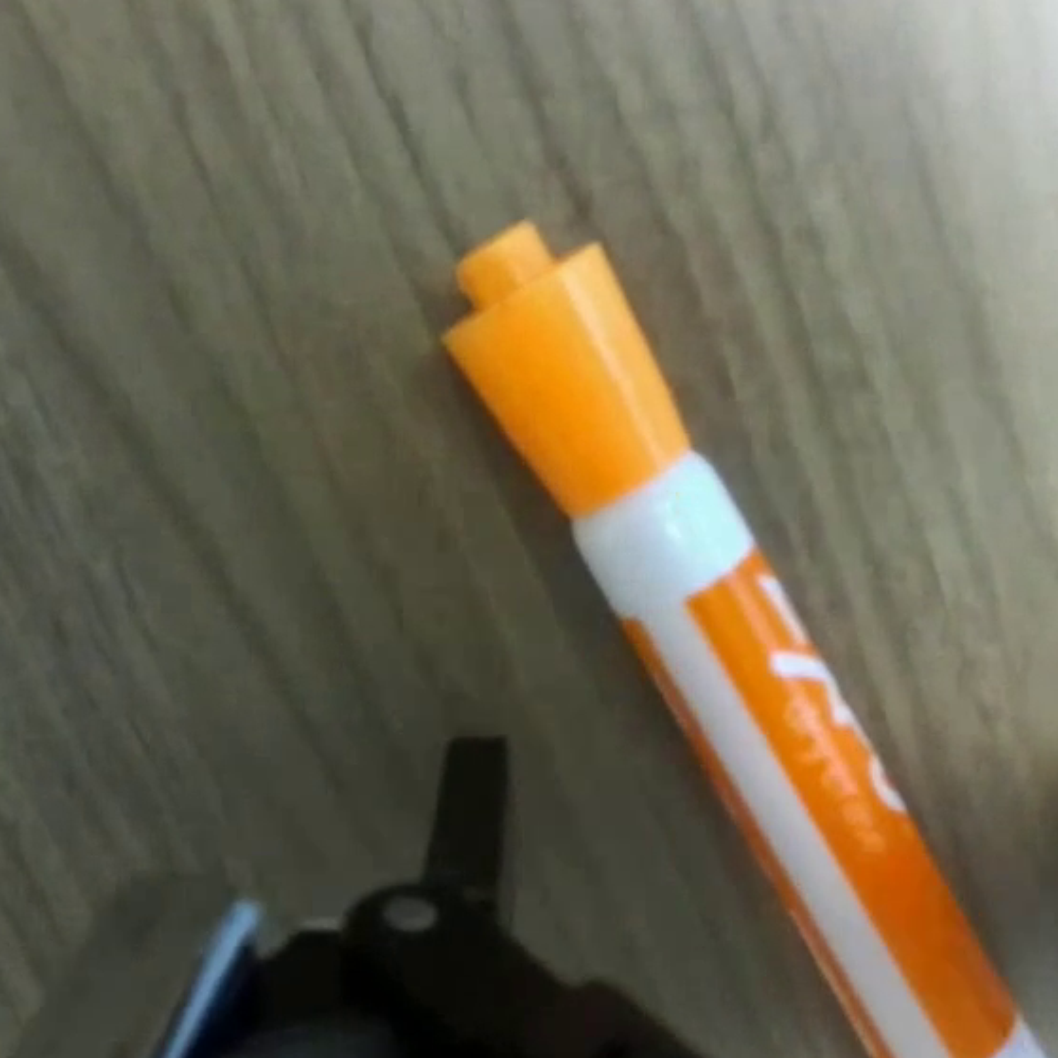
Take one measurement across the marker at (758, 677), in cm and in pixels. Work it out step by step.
True span ≈ 1.8 cm
Edges: (677, 722), (815, 646)
Span in the image = √((815 − 677)² + (722 − 646)²) = 158 px
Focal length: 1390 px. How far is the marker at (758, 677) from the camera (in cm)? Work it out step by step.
Distance from the camera = focal length × true span / span in the image = 1390 × 1.8 / 158 = 15.8 cm
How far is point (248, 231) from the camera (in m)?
0.157
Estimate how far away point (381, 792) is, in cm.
17.6
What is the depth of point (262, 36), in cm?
15.1
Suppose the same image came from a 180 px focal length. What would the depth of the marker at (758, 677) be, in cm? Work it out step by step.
Distance from the camera = focal length × true span / span in the image = 180 × 1.8 / 158 = 2.1 cm
